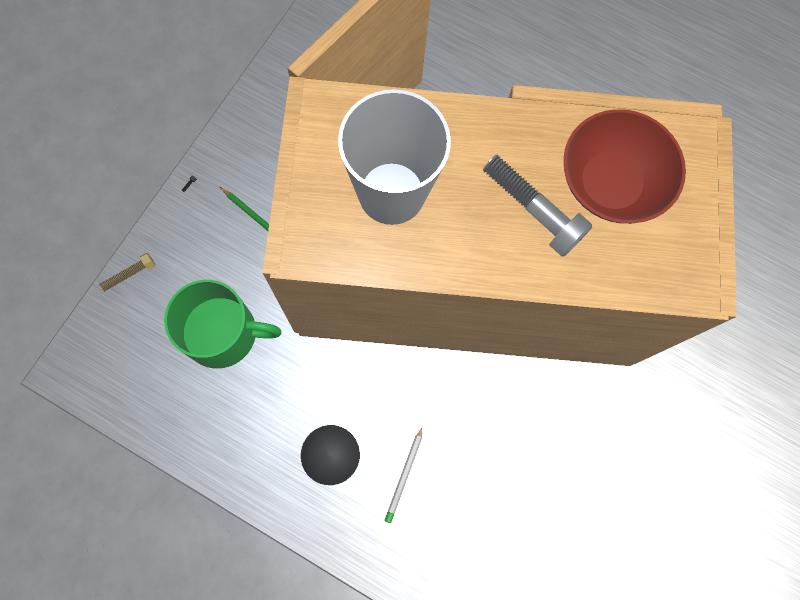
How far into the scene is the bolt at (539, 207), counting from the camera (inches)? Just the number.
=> 25.1
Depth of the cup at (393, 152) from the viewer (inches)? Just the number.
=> 25.6
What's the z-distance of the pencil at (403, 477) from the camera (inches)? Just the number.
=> 33.5
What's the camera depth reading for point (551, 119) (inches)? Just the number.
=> 27.1
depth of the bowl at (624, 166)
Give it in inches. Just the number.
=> 26.6
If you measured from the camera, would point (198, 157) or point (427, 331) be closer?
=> point (427, 331)
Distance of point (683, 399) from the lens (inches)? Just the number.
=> 35.1
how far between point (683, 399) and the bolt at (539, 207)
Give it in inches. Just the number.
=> 15.4
